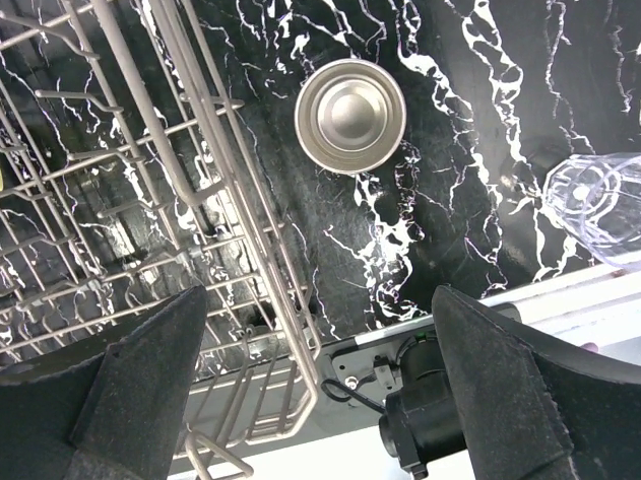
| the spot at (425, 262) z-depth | 393 mm |
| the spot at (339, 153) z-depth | 329 mm |
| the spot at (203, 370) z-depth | 459 mm |
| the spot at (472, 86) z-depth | 340 mm |
